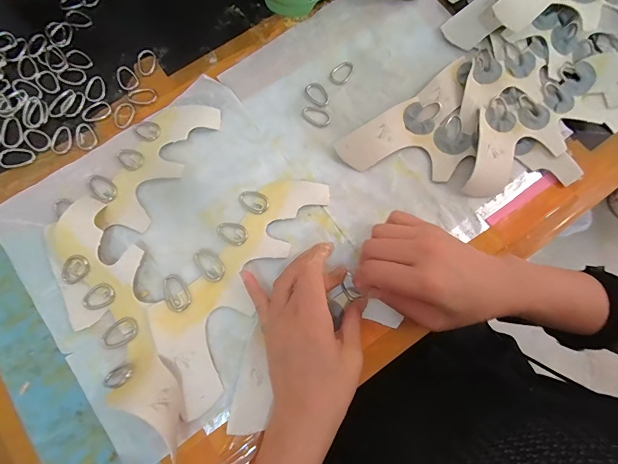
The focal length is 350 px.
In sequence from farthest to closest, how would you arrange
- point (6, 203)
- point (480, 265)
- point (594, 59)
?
point (594, 59), point (6, 203), point (480, 265)

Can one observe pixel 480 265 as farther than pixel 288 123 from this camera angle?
No

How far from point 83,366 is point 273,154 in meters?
0.251

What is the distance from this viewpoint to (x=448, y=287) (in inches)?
9.87

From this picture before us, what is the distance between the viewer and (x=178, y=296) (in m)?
0.309

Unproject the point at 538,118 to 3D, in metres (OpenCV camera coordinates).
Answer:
(0.233, -0.115, 0.357)

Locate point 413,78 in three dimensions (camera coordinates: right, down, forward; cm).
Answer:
(11.0, -16.2, 37.1)

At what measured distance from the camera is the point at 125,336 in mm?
305

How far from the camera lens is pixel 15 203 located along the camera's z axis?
0.331m

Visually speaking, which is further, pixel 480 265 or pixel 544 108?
pixel 544 108

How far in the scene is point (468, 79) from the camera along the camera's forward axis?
14.23 inches

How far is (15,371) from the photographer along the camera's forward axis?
0.973 ft

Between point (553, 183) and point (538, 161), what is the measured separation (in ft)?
0.089

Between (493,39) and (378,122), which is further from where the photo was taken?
(493,39)

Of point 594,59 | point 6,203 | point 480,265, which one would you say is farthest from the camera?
point 594,59

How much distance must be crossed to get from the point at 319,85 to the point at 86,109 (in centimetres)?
23.8

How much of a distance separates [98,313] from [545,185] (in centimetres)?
43.8

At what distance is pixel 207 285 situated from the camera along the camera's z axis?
31.5 cm

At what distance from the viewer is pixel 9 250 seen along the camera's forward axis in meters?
0.320

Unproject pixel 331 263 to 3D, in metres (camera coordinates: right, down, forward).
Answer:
(0.021, 0.030, 0.325)

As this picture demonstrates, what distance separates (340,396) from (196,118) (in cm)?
28.2

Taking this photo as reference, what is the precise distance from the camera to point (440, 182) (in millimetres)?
345

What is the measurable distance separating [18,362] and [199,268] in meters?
0.168
